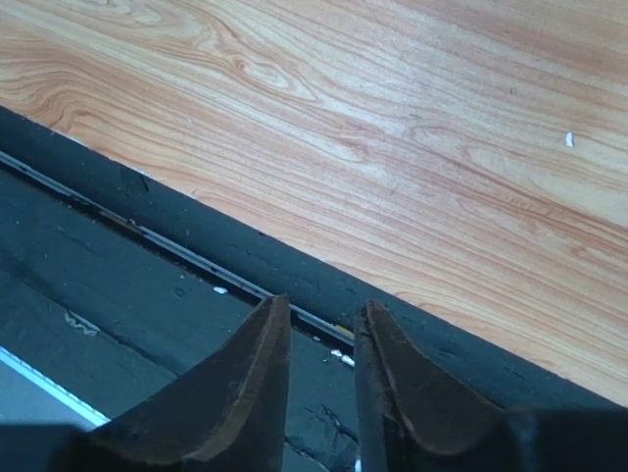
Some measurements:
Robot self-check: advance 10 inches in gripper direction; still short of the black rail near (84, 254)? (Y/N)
N
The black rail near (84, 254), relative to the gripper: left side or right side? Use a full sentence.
Compared with the jaws, the black rail near (84, 254) is off to the left.
